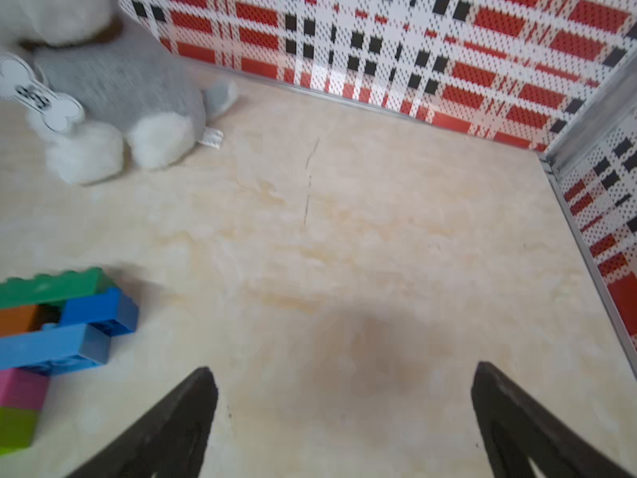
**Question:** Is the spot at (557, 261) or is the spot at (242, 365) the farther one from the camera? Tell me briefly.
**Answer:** The spot at (557, 261), I'd say.

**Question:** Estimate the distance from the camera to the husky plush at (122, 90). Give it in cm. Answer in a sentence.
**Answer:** That's 25.5 centimetres.

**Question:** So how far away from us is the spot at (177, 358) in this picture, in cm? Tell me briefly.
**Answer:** Roughly 22.2 centimetres.

